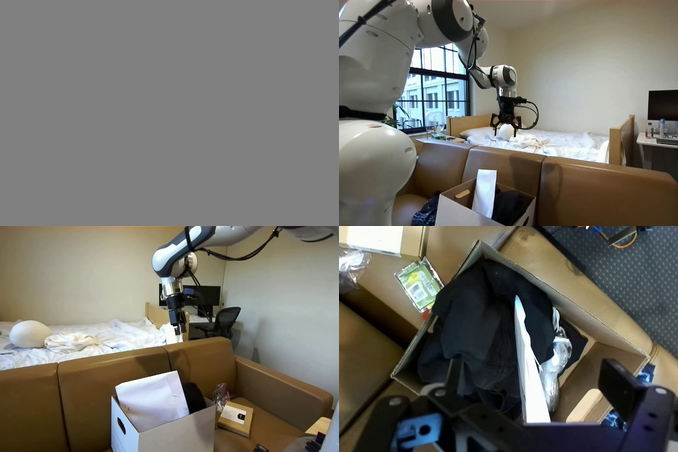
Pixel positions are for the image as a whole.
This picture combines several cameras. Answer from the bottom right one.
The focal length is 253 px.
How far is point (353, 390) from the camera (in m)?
0.441
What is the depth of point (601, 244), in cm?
120.1
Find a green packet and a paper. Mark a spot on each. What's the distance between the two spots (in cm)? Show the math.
Green packet: pixel (419, 285), depth ≈ 67.6 cm
Paper: pixel (531, 385), depth ≈ 36.8 cm
Difference across the image ≈ 32.7 cm
Depth difference = 67.6 − 36.8 = 30.8 cm
Straight-line distance = √(difference across the image² + depth difference²) = √(32.7² + 30.8²) = 44.9 cm
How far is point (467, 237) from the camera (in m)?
0.699
